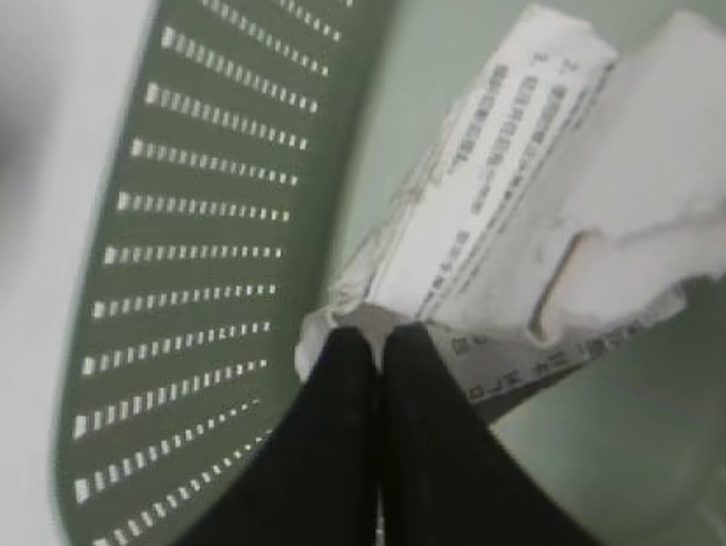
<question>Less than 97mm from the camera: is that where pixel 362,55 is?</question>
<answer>nope</answer>
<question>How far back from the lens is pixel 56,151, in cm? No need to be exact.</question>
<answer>27cm</answer>
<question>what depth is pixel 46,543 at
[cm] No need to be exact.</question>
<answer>27cm</answer>
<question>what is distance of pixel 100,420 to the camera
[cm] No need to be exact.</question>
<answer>18cm</answer>
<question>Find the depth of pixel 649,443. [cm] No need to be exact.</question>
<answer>23cm</answer>
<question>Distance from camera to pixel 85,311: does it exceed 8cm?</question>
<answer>yep</answer>
